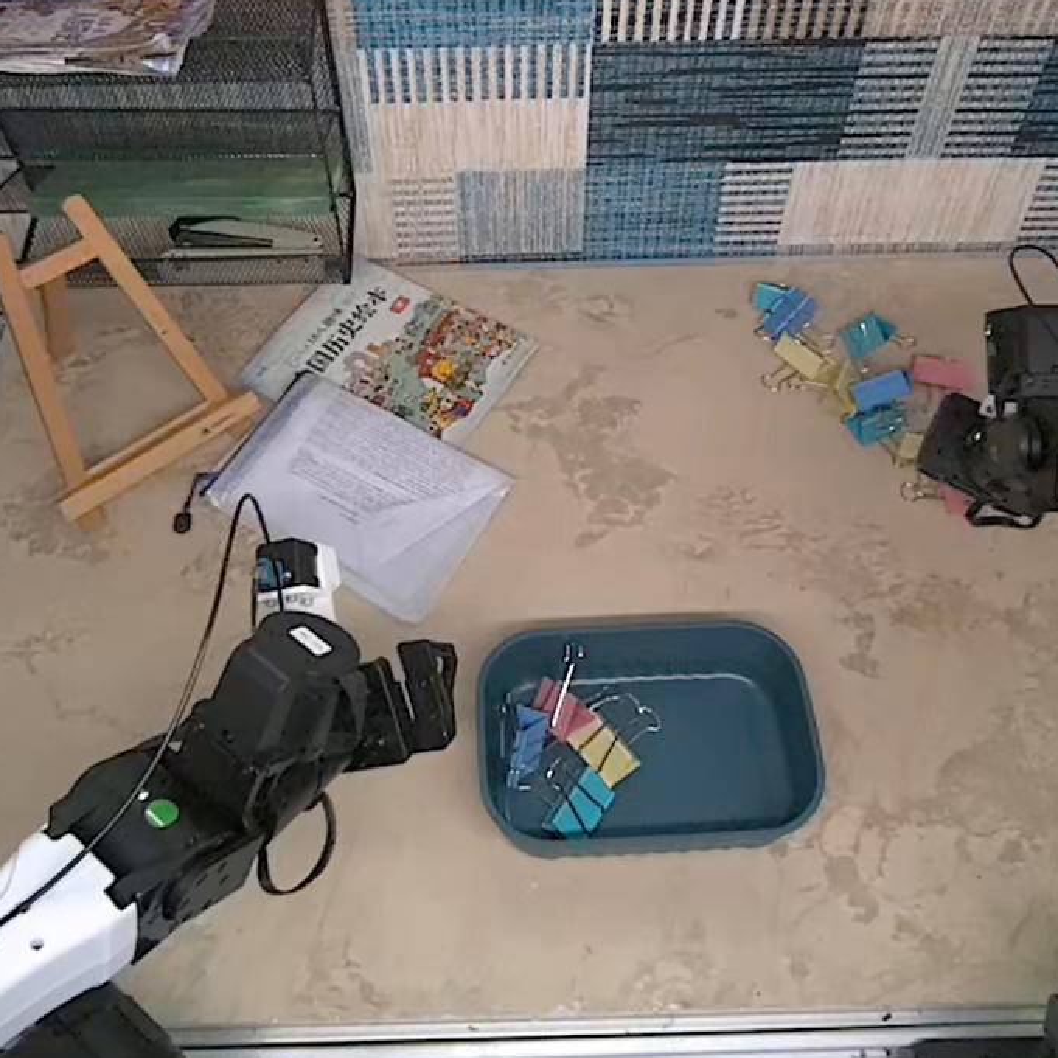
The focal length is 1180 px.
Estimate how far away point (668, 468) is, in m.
1.062
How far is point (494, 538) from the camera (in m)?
1.023
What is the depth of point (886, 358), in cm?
114.4
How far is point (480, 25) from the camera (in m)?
1.051
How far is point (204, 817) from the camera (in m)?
0.579
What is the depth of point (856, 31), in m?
1.064
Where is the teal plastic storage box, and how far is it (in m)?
(746, 774), 0.893 m
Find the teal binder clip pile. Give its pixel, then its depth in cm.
(870, 331), 111.2 cm
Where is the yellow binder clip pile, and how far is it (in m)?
(800, 358), 1.140 m
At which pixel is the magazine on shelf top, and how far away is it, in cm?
(120, 30), 88.7 cm
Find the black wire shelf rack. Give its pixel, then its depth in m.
(241, 146), 1.139 m
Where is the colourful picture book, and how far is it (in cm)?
(440, 361), 113.9 cm
